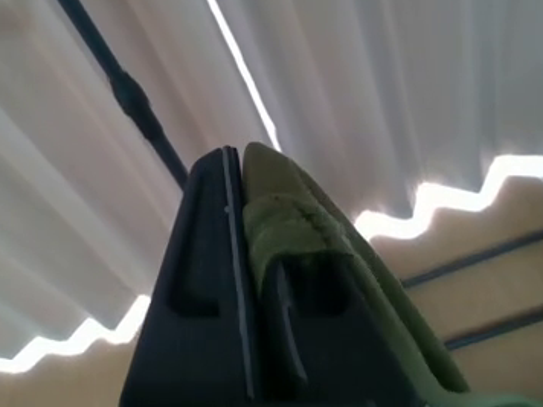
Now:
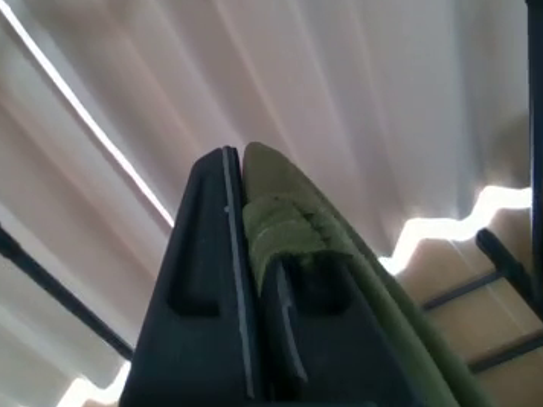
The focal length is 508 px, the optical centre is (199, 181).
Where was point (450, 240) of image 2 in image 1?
[542, 178]
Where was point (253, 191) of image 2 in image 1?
on the gripper
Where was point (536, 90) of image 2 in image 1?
out of view
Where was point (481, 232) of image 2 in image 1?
out of view
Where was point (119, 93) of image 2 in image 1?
out of view
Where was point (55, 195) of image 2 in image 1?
[160, 101]
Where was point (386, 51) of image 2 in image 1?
out of view
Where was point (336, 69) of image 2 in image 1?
out of view
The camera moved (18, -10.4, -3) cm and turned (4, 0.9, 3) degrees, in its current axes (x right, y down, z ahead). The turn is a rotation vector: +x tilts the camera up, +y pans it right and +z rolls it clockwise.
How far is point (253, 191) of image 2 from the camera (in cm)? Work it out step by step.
Match in image 1: it moves with the camera, so can't triangulate
Depth ≈ 10.3 cm
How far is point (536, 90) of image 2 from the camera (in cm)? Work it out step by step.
Match in image 1: out of view, so can't triangulate
Depth ≈ 66.9 cm
